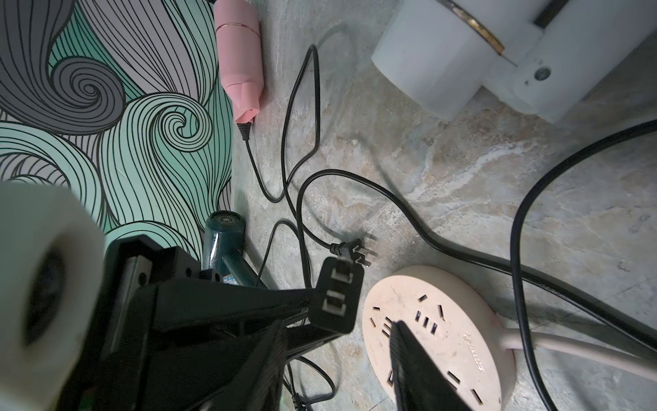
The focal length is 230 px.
Prompt: From the camera, how far is the surface at 566,340 (centimetres)? Reply in plain English.
Response: It's 12.6 cm away.

Prompt: Which one is closer up, the surface at 121,37 or the surface at 190,165? Reply in plain English.
Response: The surface at 121,37, by the look of it.

Prompt: Find the depth of the surface at 257,120. In centimetres, please. Reply in plain English.
Response: Maybe 41.9 cm.

Prompt: Give me the direct distance from the surface at 474,160 to the surface at 121,37. In centimetres, please. Reply in plain English.
Response: Straight line: 60.9 cm.

Prompt: depth from camera for the surface at 474,160
In centimetres, please. Reply in plain English.
Response: It's about 16.2 cm away.

